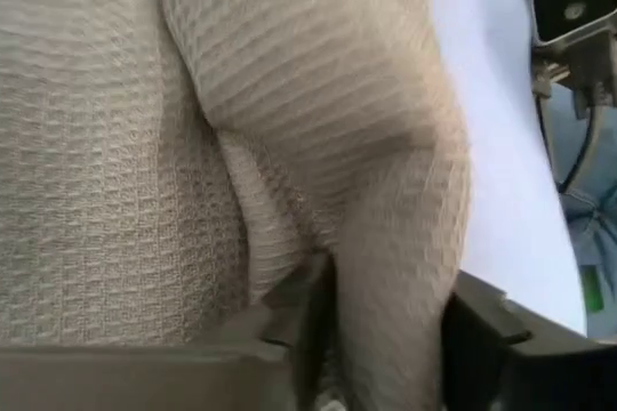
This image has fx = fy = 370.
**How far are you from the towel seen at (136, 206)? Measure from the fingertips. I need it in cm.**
Roughly 6.4 cm.

